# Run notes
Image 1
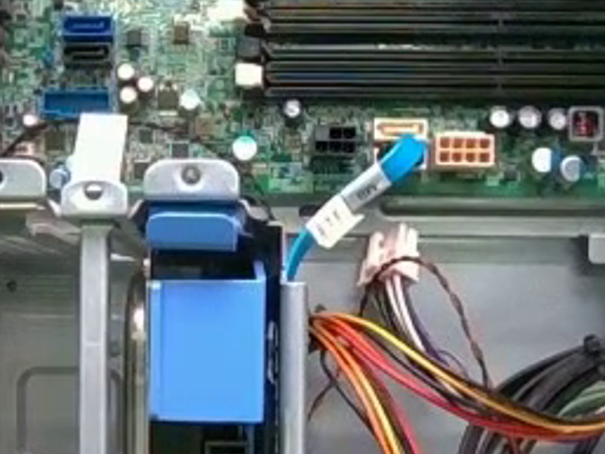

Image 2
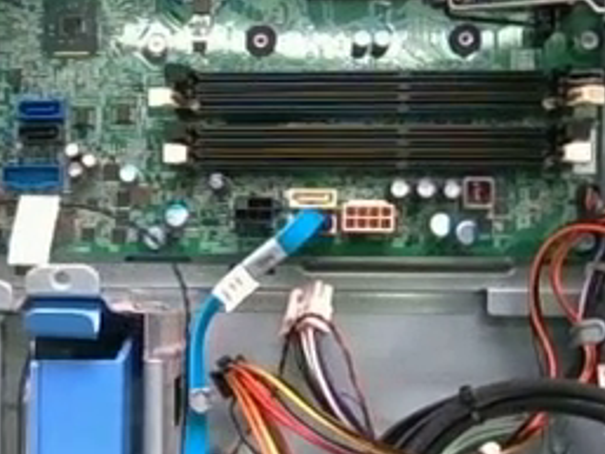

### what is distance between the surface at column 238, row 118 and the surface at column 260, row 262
7 centimetres

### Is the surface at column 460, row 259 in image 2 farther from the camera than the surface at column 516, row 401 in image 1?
Yes

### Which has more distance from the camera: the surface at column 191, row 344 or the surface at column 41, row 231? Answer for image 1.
The surface at column 41, row 231

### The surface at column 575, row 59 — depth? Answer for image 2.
37 centimetres

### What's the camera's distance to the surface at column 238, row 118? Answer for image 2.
36 centimetres

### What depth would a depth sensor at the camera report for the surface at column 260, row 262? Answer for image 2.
31 centimetres

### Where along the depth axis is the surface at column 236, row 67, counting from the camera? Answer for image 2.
36 centimetres

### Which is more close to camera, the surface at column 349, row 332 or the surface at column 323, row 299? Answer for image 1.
The surface at column 349, row 332

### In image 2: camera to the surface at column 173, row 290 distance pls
36 centimetres

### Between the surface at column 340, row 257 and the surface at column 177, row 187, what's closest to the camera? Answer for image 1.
The surface at column 177, row 187

